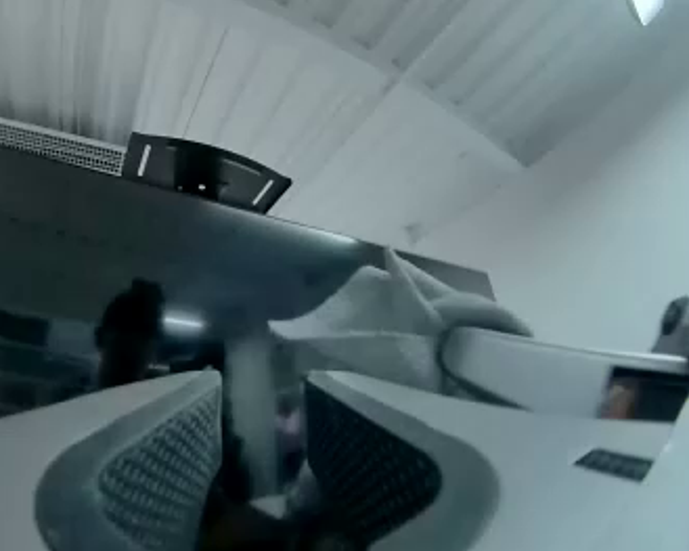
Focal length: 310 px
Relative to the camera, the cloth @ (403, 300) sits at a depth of 175 millimeters.
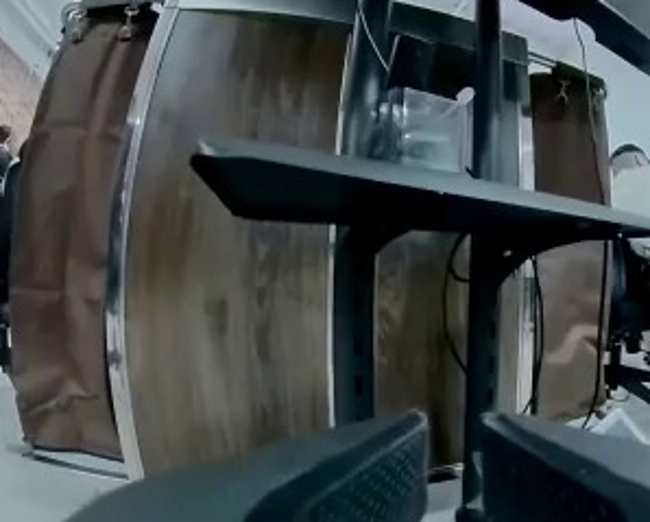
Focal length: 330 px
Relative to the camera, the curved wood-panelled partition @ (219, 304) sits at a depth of 581 millimeters.
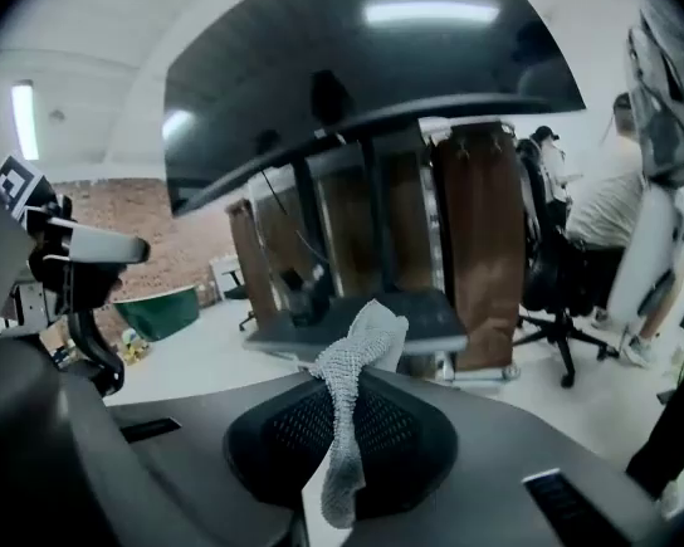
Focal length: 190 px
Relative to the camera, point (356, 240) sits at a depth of 656 millimeters.
